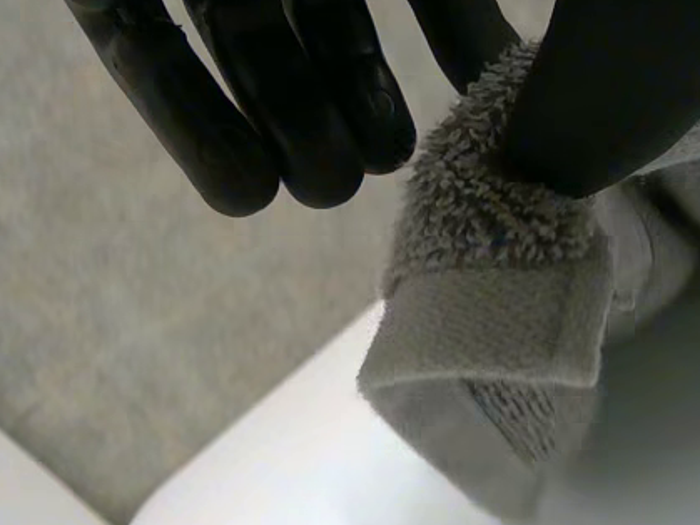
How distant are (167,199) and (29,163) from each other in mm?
117

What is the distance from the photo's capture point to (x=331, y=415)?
1.791 feet

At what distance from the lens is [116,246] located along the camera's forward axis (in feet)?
1.99

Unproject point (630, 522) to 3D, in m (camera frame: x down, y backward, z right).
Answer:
(0.111, -0.279, 0.120)

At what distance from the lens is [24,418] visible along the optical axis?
619mm

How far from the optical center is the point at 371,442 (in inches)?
18.69

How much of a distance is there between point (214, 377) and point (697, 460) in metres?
0.47

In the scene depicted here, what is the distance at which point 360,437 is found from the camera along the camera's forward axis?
49.1cm

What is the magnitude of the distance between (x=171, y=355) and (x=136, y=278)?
81 millimetres

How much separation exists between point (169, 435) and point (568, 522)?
450mm

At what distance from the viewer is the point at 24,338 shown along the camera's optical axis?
60.4 centimetres

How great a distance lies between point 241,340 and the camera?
653mm

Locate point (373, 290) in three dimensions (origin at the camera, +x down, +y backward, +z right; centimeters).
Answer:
(2.7, -67.1, 2.4)

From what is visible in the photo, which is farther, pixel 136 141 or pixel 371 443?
pixel 136 141

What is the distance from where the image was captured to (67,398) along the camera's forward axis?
0.62m

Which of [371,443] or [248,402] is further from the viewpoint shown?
[248,402]

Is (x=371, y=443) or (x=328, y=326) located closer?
(x=371, y=443)

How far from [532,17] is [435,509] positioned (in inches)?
19.74

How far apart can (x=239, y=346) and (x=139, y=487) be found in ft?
0.54

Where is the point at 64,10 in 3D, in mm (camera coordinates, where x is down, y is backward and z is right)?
(-211, -549, -239)

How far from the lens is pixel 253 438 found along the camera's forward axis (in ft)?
2.01
